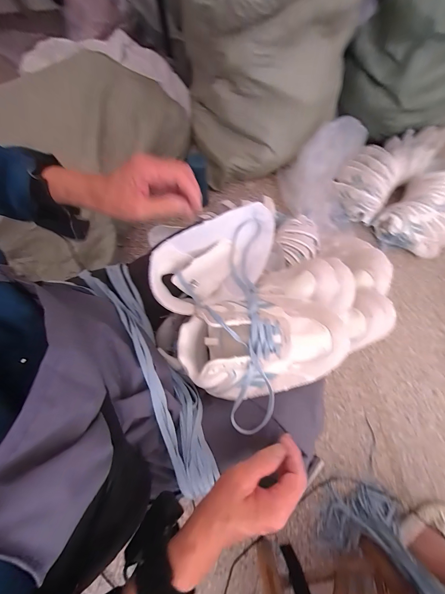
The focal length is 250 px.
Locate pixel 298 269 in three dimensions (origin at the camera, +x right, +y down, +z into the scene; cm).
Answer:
(12.3, -4.5, 39.9)

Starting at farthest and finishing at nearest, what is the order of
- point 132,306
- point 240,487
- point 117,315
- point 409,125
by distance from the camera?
point 409,125 > point 132,306 > point 117,315 > point 240,487

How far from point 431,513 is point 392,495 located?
9.9cm

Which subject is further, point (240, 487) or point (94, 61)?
point (94, 61)

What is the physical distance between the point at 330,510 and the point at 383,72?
52.67 inches

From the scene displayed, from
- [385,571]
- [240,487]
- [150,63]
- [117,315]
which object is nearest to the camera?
[240,487]

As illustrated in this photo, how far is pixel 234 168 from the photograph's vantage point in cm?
95.3

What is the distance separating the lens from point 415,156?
876 mm

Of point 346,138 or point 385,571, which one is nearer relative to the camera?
point 385,571

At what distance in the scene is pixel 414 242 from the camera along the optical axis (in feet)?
2.870

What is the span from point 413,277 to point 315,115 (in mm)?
664

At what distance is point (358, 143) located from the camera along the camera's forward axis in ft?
2.944

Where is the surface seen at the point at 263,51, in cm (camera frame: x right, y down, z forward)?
(11.5, -68.7, 68.3)

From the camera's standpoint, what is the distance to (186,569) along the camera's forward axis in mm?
230

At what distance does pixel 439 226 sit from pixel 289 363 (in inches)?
36.03

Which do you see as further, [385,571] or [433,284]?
[433,284]

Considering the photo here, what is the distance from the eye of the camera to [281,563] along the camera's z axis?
65.3 centimetres

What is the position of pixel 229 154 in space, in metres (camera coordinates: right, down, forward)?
(0.025, -0.552, 0.943)

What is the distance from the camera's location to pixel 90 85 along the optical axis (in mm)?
887

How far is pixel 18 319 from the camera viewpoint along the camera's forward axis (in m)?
0.221

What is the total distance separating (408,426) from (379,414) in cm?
8.8

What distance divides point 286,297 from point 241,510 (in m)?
0.260

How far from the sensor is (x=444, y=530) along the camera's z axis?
0.643 m
